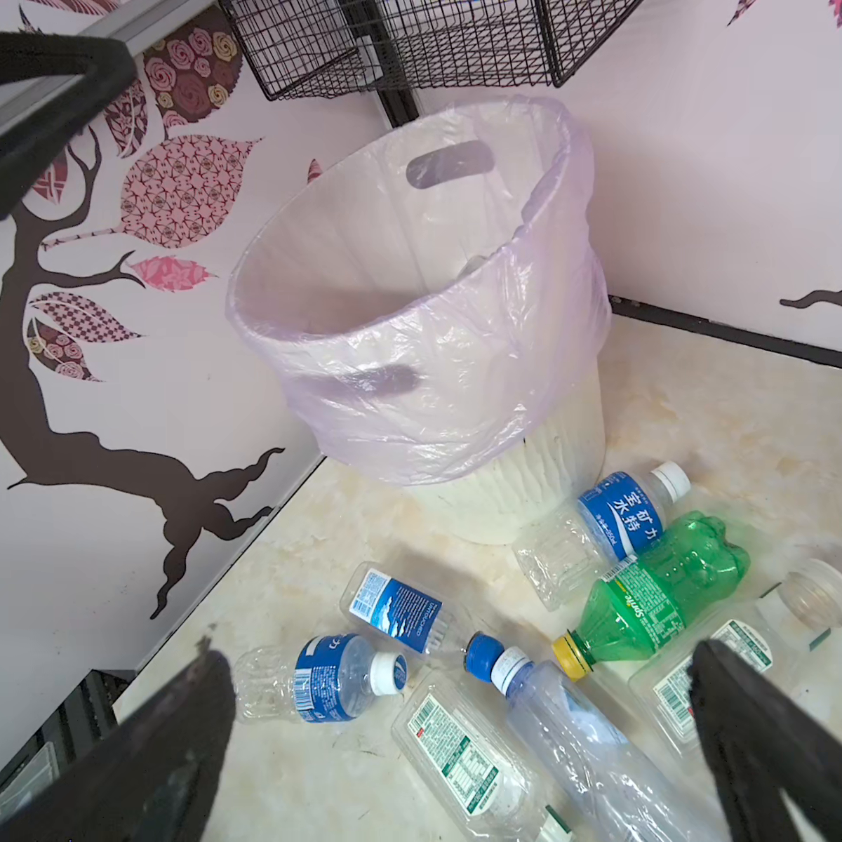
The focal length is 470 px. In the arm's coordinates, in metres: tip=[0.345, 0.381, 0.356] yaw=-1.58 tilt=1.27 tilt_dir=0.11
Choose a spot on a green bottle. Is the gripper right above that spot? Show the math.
Green bottle: at (687, 571)
Where the gripper would land: (633, 830)
Error right in the picture ≈ 0.080 m
Error up in the picture ≈ 0.131 m
Picture right, in the arm's axes = (cos(yaw), sin(yaw)) = (cos(-1.58), sin(-1.58)) = (-0.009, -1.000)
Picture up, in the arm's axes = (-sin(yaw), cos(yaw)) = (1.000, -0.009)
Move = error right × picture right + error up × picture up = 0.080 × (-0.009, -1.000) + 0.131 × (1.000, -0.009) = (0.130, -0.081) m
Target = tip + move = (0.345, 0.381) + (0.130, -0.081) = (0.475, 0.300) m
Length of the move = √(0.130² + (-0.081)²) = 0.153 m
Lined up (within 0.02 m)? 0.153 ≥ 0.02, so no
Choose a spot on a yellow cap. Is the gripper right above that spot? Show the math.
Yellow cap: at (571, 662)
Where the gripper would land: (633, 830)
Error right in the picture ≈ -0.019 m
Error up in the picture ≈ 0.090 m
Picture right, in the arm's axes = (cos(yaw), sin(yaw)) = (cos(-1.58), sin(-1.58)) = (-0.009, -1.000)
Picture up, in the arm's axes = (-sin(yaw), cos(yaw)) = (1.000, -0.009)
Move = error right × picture right + error up × picture up = -0.019 × (-0.009, -1.000) + 0.090 × (1.000, -0.009) = (0.090, 0.018) m
Target = tip + move = (0.345, 0.381) + (0.090, 0.018) = (0.435, 0.399) m
Length of the move = √(0.090² + 0.018²) = 0.092 m
Lined up (within 0.02 m)? 0.092 ≥ 0.02, so no
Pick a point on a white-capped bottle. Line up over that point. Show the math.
White-capped bottle: at (603, 528)
Where the gripper would land: (633, 830)
Error right in the picture ≈ 0.027 m (as if seen from straight overhead; perspective puts the point's pixel left of the landing spot)
Error up in the picture ≈ 0.175 m
Picture right, in the arm's axes = (cos(yaw), sin(yaw)) = (cos(-1.58), sin(-1.58)) = (-0.009, -1.000)
Picture up, in the arm's axes = (-sin(yaw), cos(yaw)) = (1.000, -0.009)
Move = error right × picture right + error up × picture up = 0.027 × (-0.009, -1.000) + 0.175 × (1.000, -0.009) = (0.175, -0.029) m
Target = tip + move = (0.345, 0.381) + (0.175, -0.029) = (0.520, 0.352) m
Length of the move = √(0.175² + (-0.029)²) = 0.177 m
Already lined up (within 0.02 m)? 0.177 ≥ 0.02, so no
